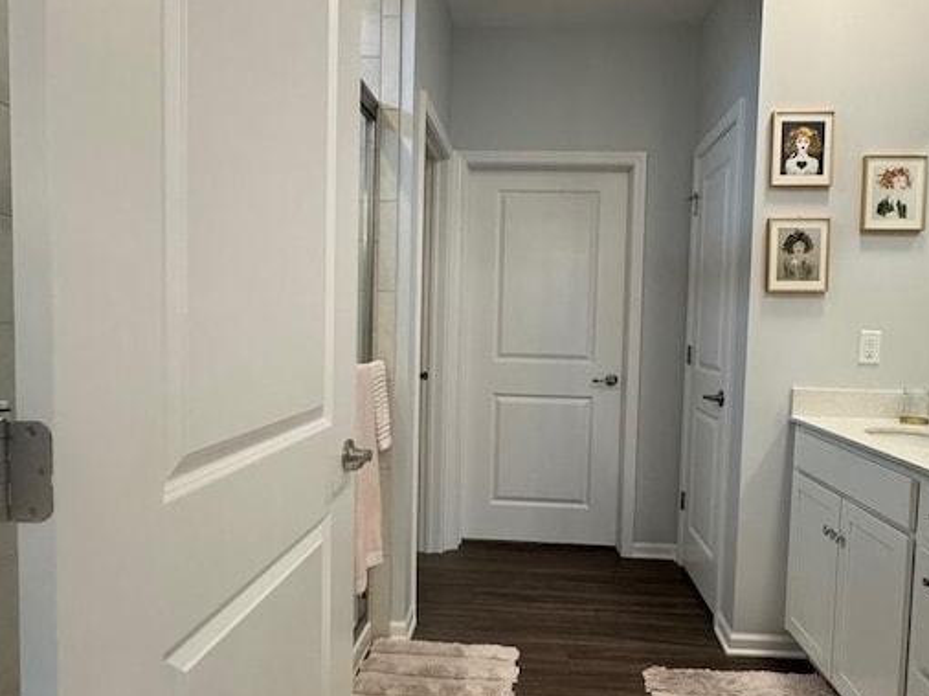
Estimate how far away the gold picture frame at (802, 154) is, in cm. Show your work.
Edge pixels: (802, 112), (802, 187)
Actual span ≈ 26.5 cm
Span in the image = 187 − 112 = 75 px
Focal length ≈ 690 px
Distance = focal length × actual span ÷ span in the image = 690 × 26.5 ÷ 75 = 243.8 cm
